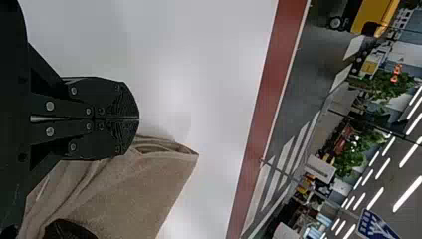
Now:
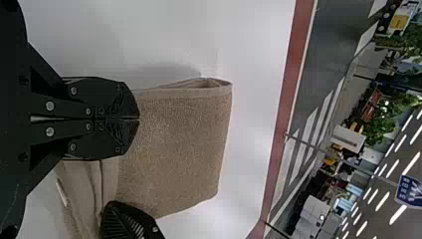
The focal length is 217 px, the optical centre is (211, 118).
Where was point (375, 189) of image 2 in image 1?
[343, 221]
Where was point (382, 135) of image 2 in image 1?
[351, 169]
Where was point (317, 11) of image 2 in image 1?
[298, 50]
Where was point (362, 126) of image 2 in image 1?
[334, 158]
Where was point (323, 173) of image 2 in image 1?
[295, 201]
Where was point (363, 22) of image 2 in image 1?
[339, 63]
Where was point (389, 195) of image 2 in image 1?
[355, 228]
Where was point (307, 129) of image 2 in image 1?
[282, 157]
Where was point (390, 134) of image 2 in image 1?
[359, 168]
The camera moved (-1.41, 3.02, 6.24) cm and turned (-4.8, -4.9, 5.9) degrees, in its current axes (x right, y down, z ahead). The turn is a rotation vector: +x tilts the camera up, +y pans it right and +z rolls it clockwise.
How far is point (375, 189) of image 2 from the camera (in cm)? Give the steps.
Same point in image 1: (343, 221)
Lens distortion: small
With the camera's turn undone = (343, 221) rotated by (4.8, 4.9, -5.9) degrees = (374, 190)
Disparity in x = 374 - 375 = -1 px, too small to triangulate
Estimated depth ≈ 695.6 cm
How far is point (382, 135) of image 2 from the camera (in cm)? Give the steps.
Same point in image 1: (351, 169)
Lens distortion: small
With the camera's turn undone = (351, 169) rotated by (4.8, 4.9, -5.9) degrees = (381, 136)
Disparity in x = 381 - 382 = -1 px, too small to triangulate
Estimated depth ≈ 787.5 cm
